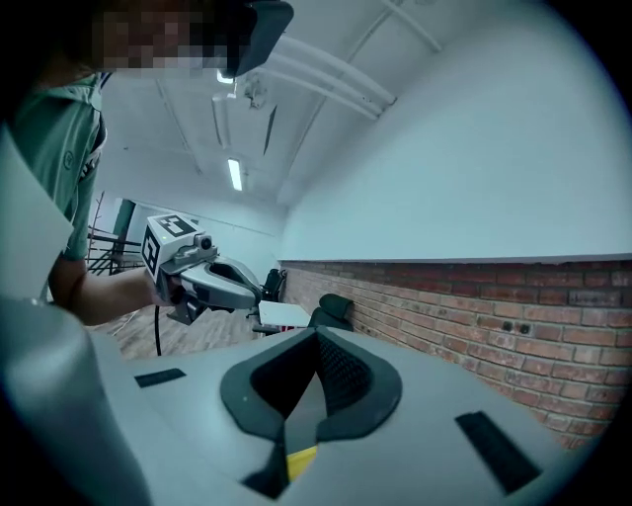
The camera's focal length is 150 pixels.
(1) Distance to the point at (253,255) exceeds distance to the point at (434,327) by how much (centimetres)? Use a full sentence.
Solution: The distance from the camera to the point at (253,255) exceeds that to the point at (434,327) by 344.4 cm.
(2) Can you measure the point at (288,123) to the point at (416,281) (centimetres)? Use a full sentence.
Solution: The estimated distance from the point at (416,281) to the point at (288,123) is 240.8 cm.
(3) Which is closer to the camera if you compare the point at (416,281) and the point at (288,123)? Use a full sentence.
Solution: Weighing the point at (416,281) against the point at (288,123) for camera distance, the nearer is the point at (416,281).
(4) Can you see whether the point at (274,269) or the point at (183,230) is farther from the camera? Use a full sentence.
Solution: In terms of distance to the camera, between the point at (274,269) and the point at (183,230) the larger belongs to the point at (274,269).
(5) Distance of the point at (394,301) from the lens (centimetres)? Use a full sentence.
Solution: The estimated depth of the point at (394,301) from the camera is 76.5 cm.
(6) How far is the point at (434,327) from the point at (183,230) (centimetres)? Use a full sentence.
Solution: The straight-line distance between the point at (434,327) and the point at (183,230) is 87.9 cm.
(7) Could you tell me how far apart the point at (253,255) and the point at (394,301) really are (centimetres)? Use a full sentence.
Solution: The real-world distance between the point at (253,255) and the point at (394,301) is approximately 390.9 cm.
